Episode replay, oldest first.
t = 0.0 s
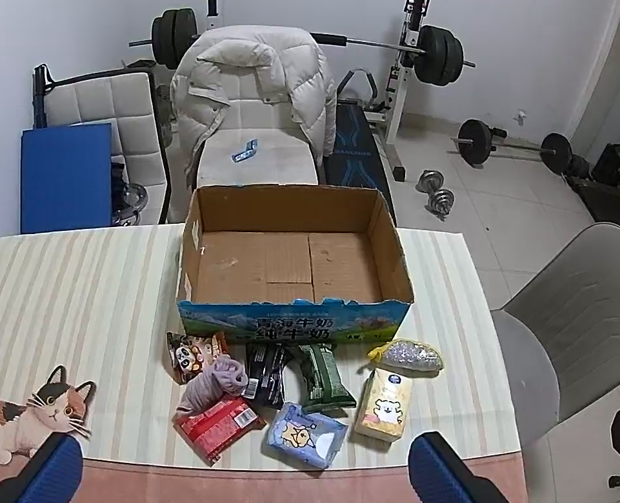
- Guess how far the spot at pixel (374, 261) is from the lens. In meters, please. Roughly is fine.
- 0.7 m.
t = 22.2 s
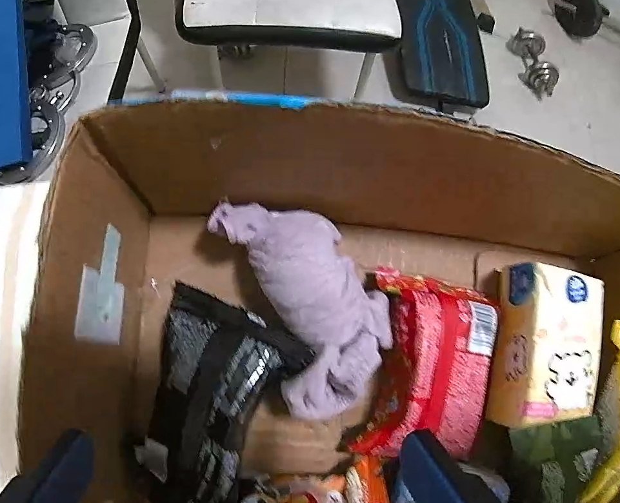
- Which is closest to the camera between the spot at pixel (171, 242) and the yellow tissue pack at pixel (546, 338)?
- The yellow tissue pack at pixel (546, 338).
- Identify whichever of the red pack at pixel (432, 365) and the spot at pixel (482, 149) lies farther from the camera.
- The red pack at pixel (432, 365).
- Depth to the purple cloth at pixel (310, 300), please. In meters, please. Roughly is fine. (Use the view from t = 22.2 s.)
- 0.2 m.
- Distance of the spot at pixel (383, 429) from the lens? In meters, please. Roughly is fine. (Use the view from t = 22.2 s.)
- 0.2 m.
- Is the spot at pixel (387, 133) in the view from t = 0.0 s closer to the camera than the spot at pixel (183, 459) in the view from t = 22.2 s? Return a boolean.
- False
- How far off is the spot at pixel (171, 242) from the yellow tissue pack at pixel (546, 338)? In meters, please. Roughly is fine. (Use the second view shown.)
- 0.2 m.
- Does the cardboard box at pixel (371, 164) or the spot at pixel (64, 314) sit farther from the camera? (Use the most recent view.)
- The cardboard box at pixel (371, 164).
